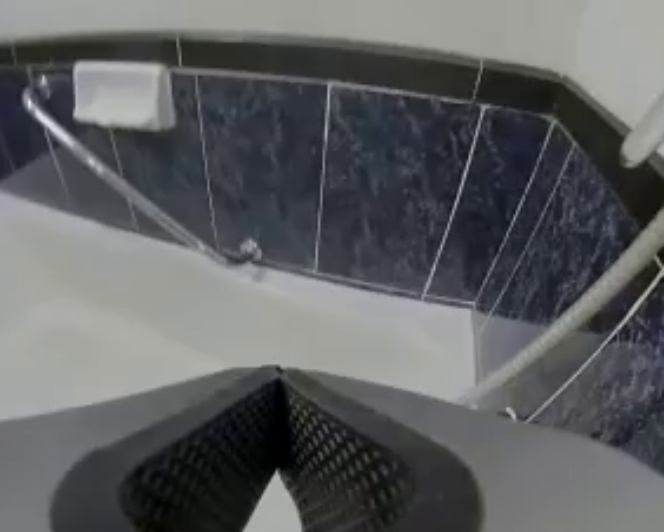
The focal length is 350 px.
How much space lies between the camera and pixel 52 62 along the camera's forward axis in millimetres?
517

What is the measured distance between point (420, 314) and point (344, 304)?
0.516ft

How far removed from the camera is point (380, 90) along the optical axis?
1.563 ft

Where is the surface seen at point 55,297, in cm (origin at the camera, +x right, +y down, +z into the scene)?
(-63.2, 10.1, 69.2)

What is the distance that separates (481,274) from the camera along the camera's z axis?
0.688 meters

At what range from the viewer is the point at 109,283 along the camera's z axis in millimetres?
733

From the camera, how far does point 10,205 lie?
844 mm

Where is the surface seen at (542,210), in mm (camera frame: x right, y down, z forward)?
(305, -69, 481)

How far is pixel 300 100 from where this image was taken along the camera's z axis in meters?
0.509

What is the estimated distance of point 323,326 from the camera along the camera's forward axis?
0.729 meters

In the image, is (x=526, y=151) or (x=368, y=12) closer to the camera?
(x=368, y=12)

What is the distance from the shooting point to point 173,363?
65.0 cm

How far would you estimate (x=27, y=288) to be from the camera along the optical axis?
0.693 m

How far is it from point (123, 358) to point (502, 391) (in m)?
0.665

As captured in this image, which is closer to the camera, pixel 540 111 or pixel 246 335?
pixel 540 111

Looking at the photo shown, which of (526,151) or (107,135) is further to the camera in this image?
(107,135)

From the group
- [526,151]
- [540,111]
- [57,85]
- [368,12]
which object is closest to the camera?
[368,12]

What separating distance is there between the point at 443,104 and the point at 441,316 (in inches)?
17.24

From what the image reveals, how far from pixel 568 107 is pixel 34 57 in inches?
38.99

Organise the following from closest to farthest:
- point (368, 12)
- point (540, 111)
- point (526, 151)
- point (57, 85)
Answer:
point (368, 12) → point (540, 111) → point (526, 151) → point (57, 85)

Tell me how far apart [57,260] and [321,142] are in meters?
0.732

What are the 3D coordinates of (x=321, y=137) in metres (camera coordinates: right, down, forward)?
(-0.015, -0.207, 0.550)

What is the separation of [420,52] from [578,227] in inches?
11.78
